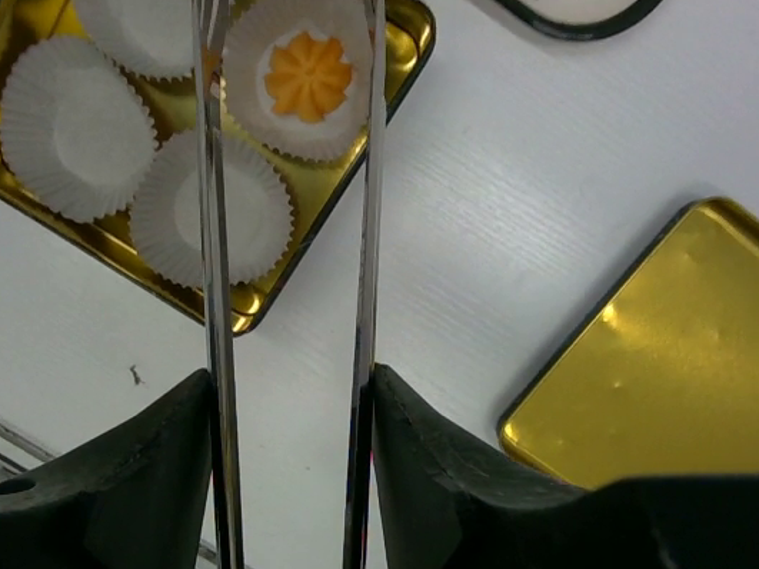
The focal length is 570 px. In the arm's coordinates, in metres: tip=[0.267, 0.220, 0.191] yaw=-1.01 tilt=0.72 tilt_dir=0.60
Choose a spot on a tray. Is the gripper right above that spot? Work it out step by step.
Tray: at (32, 12)
Where the gripper would land: (315, 294)
Offset right in the picture ≈ -0.128 m
Offset up in the picture ≈ 0.138 m
Picture right, in the arm's axes = (cos(yaw), sin(yaw)) = (cos(-1.01), sin(-1.01)) = (0.532, -0.847)
Picture up, in the arm's axes = (-sin(yaw), cos(yaw)) = (0.847, 0.532)
Move = offset right · picture right + offset up · picture up = -0.128 · (0.532, -0.847) + 0.138 · (0.847, 0.532) = (0.049, 0.182) m
Goal = tip + move = (0.267, 0.220) + (0.049, 0.182) = (0.316, 0.402) m
Distance to move = √(0.049² + 0.182²) = 0.188 m
Lined up (within 0.02 m)? 0.188 ≥ 0.02, so no
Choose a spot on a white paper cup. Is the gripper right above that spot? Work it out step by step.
White paper cup: at (76, 130)
Where the gripper would land: (315, 294)
Offset right in the picture ≈ -0.123 m
Offset up in the picture ≈ 0.089 m
Picture right, in the arm's axes = (cos(yaw), sin(yaw)) = (cos(-1.01), sin(-1.01)) = (0.532, -0.847)
Picture up, in the arm's axes = (-sin(yaw), cos(yaw)) = (0.847, 0.532)
Move = offset right · picture right + offset up · picture up = -0.123 · (0.532, -0.847) + 0.089 · (0.847, 0.532) = (0.010, 0.152) m
Goal = tip + move = (0.267, 0.220) + (0.010, 0.152) = (0.277, 0.372) m
Distance to move = √(0.010² + 0.152²) = 0.152 m
Lined up (within 0.02 m)? 0.152 ≥ 0.02, so no
